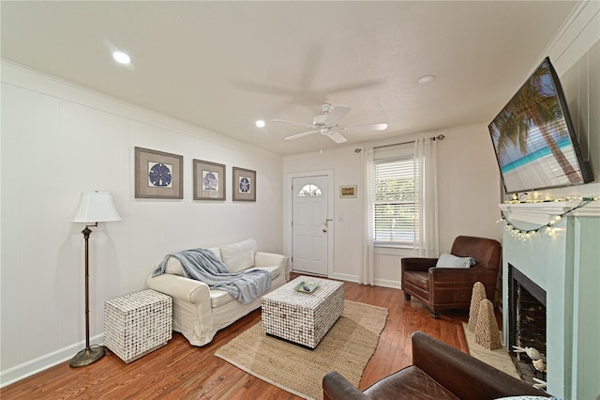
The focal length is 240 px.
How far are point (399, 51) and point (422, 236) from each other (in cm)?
277

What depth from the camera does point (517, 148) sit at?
6.12 feet

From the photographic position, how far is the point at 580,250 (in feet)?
3.89

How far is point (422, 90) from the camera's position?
2357mm

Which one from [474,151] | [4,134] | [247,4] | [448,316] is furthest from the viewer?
[474,151]

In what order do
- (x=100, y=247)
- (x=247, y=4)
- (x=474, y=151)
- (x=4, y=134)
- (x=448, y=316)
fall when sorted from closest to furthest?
(x=247, y=4) → (x=4, y=134) → (x=100, y=247) → (x=448, y=316) → (x=474, y=151)

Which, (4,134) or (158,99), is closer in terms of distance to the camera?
(4,134)

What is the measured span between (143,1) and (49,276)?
92.2 inches

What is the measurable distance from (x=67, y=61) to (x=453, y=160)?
453cm

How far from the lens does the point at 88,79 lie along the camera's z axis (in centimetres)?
214

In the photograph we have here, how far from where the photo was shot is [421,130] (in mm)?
3635

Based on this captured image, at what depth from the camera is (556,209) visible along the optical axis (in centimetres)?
130

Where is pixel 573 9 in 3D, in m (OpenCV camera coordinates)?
(1.61, -1.12, 1.38)

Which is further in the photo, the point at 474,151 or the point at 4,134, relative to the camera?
the point at 474,151

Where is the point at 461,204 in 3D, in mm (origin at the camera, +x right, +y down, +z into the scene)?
(2408, 63, 3500)

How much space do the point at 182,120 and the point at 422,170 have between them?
3.59m

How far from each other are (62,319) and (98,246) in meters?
0.67

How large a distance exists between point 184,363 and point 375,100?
3157mm

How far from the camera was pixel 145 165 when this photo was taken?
2.76m

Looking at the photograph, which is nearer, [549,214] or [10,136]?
[549,214]

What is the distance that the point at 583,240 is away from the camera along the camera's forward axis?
3.89ft

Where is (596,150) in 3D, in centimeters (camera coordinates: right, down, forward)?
(160, -27, 127)

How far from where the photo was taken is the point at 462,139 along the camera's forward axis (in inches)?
137
